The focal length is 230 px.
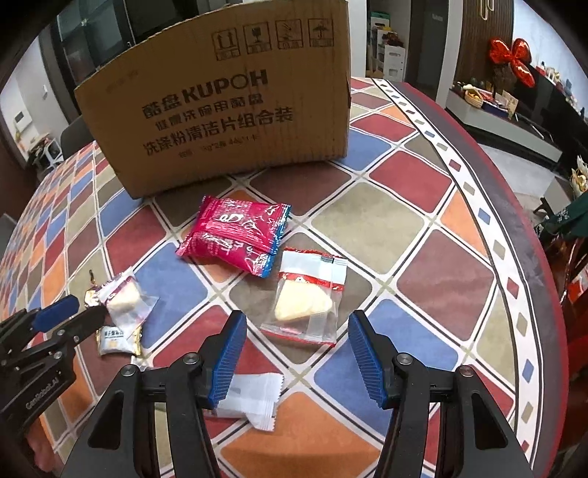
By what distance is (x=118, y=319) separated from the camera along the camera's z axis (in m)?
0.122

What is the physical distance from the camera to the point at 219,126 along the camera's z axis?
0.150 meters

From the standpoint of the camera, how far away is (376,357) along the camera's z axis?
0.250ft

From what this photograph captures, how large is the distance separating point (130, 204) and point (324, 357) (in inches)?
9.91

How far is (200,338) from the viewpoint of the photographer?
4.96 inches

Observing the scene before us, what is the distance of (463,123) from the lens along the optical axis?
132.2 cm

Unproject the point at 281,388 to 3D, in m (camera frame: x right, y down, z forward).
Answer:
(-0.009, 0.074, 0.108)

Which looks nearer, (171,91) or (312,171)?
(171,91)

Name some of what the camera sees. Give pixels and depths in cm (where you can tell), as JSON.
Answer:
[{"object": "clear red-trimmed cake packet", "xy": [308, 297]}, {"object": "white wrapper", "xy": [254, 400], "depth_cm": 9.4}, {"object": "small white sachet", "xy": [114, 343], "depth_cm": 11.4}]

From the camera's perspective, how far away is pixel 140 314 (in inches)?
5.09

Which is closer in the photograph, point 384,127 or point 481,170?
point 481,170

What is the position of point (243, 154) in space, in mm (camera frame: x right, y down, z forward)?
(-46, -84, 178)

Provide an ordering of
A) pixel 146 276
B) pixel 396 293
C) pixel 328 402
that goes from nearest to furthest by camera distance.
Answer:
pixel 328 402 → pixel 396 293 → pixel 146 276

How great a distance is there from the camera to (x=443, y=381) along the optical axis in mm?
61

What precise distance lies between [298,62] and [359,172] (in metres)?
0.111

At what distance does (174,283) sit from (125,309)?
4.5 centimetres

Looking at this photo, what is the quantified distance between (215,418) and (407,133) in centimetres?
33.3

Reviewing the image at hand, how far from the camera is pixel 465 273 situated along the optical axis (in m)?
0.132
